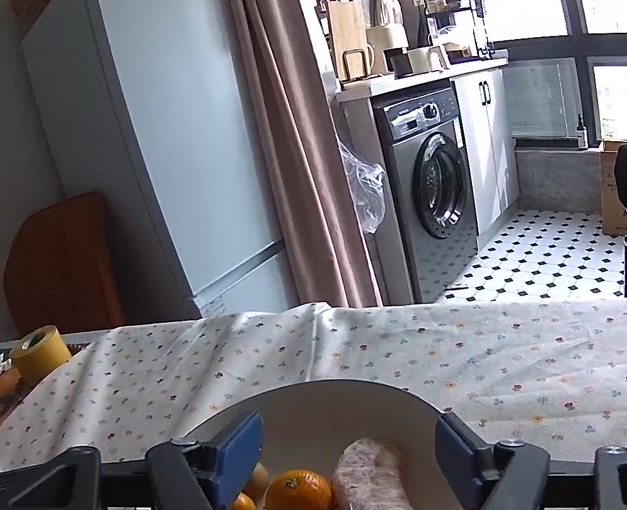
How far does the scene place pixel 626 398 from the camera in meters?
0.26

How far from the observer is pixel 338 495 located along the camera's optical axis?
0.24 m

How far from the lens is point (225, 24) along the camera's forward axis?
3.613 ft

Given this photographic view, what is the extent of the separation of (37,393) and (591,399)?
56.6cm

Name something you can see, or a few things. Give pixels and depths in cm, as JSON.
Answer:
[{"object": "big white bowl", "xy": [333, 396], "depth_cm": 31.7}]

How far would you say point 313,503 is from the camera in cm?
23.4

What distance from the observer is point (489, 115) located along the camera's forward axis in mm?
2228

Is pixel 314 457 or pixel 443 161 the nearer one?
pixel 314 457

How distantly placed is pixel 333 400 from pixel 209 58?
99.9 cm

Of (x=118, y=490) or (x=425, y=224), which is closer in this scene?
(x=118, y=490)

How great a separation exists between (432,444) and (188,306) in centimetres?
91.1

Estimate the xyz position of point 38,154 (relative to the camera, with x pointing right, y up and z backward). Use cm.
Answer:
(-84.1, 32.8, -124.3)

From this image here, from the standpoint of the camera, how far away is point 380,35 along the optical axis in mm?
1929

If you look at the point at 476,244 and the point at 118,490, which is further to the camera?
the point at 476,244

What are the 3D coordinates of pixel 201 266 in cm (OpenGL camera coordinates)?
(-26.4, -2.4, -109.4)

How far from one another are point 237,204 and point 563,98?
212.5 centimetres

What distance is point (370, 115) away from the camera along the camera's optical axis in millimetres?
1527

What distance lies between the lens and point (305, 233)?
129.0cm
